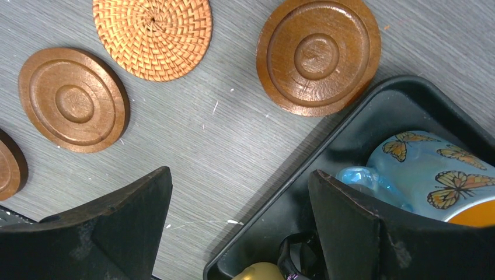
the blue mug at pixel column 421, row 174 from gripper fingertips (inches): 5.7
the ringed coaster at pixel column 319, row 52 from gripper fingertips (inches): 5.7
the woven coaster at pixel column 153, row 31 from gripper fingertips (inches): 6.5
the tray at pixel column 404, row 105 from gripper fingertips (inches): 7.7
